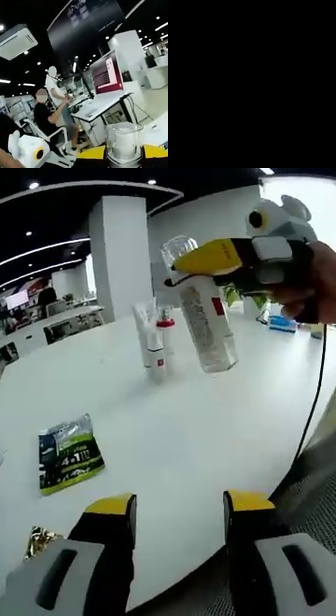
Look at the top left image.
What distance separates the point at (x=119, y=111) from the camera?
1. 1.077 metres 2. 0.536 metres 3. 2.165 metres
3
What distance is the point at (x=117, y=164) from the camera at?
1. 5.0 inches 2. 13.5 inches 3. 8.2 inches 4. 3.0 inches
4
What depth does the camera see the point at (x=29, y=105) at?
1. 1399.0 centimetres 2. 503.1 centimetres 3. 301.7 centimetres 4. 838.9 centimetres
2
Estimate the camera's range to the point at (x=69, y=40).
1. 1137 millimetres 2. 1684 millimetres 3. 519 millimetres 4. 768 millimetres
4
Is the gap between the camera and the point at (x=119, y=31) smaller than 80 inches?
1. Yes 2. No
2
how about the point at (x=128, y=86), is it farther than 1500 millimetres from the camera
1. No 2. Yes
2
